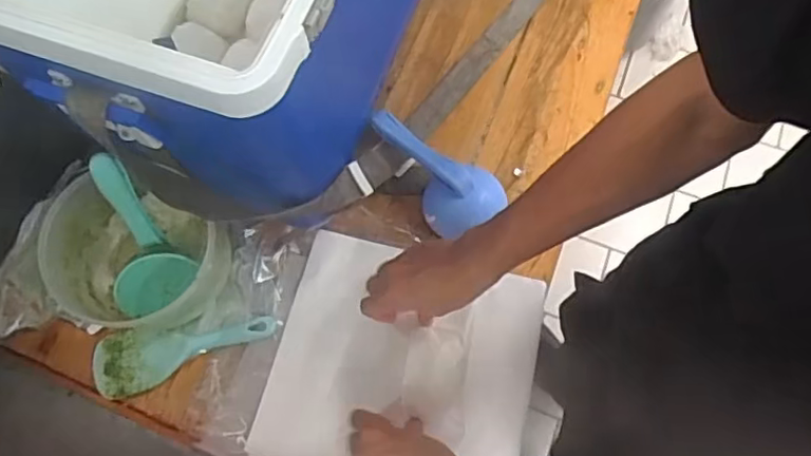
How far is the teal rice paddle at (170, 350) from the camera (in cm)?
68.7
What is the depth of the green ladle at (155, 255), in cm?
66.5
